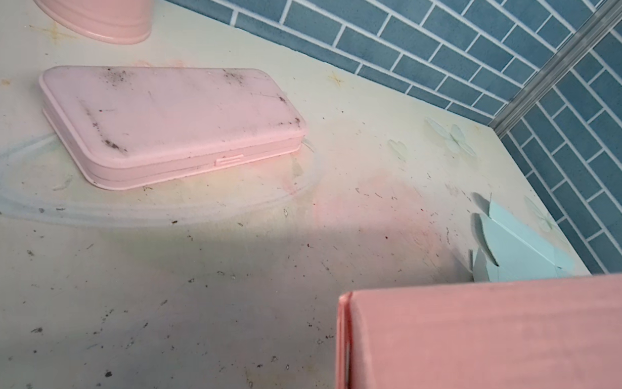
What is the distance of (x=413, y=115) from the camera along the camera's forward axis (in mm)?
611

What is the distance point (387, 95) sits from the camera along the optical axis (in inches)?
23.90

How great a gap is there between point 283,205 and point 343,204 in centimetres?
7.3

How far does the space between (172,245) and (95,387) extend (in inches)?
3.78

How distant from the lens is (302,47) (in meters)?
0.582

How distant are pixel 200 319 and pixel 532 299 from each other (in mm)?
211

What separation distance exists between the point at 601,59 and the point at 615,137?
6.17 inches

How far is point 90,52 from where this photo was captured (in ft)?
1.131

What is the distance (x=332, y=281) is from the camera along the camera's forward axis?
0.296 metres

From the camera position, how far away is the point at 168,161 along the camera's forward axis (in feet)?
0.895

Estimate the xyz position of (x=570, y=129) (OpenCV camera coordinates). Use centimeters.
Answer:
(56.3, -12.9, 70.7)

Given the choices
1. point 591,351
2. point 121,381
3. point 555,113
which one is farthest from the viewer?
point 555,113

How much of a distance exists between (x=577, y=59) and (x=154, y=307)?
896 mm

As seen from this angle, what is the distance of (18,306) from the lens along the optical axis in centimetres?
19.5

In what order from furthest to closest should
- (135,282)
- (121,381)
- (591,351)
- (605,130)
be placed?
1. (605,130)
2. (135,282)
3. (121,381)
4. (591,351)

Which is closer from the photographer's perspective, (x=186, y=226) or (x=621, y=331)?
(x=621, y=331)

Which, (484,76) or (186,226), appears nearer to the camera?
(186,226)

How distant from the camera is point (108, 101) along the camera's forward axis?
274 mm

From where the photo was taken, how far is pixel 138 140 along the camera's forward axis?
26.3 centimetres

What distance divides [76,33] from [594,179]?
851 millimetres

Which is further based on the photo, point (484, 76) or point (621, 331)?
point (484, 76)

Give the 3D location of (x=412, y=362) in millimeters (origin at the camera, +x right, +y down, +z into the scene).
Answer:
(19, 29, 58)

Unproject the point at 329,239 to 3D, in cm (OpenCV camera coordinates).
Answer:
(1.9, 4.3, 32.8)
